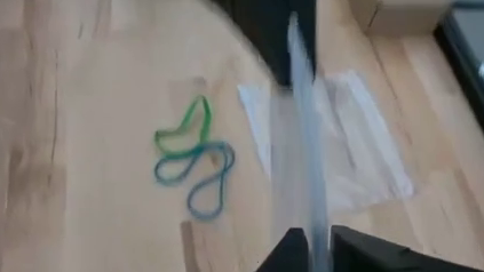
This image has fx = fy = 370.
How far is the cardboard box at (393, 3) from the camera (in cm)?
45.6
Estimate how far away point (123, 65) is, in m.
0.382
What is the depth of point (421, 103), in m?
0.443
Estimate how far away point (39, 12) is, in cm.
39.2
